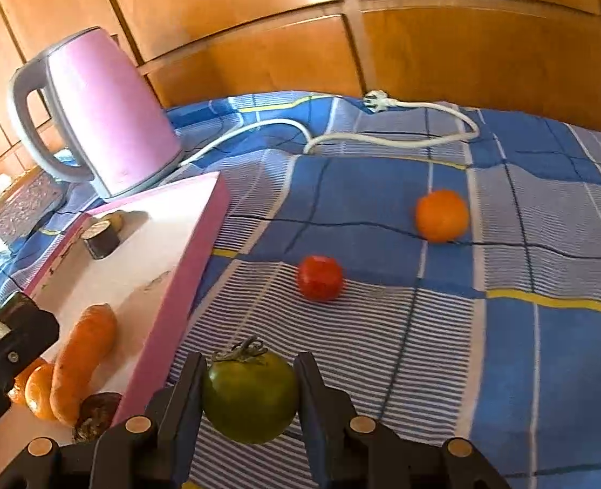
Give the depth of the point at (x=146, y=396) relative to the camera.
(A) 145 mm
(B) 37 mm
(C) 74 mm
A

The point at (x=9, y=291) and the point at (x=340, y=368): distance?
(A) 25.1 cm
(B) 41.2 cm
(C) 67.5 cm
B

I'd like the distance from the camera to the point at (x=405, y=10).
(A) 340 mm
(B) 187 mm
A

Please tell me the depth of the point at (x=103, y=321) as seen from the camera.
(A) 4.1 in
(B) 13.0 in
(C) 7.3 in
C

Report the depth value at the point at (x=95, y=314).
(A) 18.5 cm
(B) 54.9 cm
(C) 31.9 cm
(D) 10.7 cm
A

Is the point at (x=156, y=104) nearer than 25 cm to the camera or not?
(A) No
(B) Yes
A

